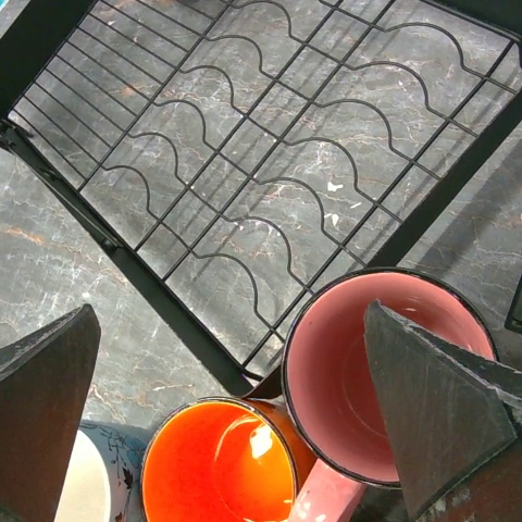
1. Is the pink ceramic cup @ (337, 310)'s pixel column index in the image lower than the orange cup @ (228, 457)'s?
no
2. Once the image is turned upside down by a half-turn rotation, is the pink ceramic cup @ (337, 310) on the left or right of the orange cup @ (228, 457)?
left
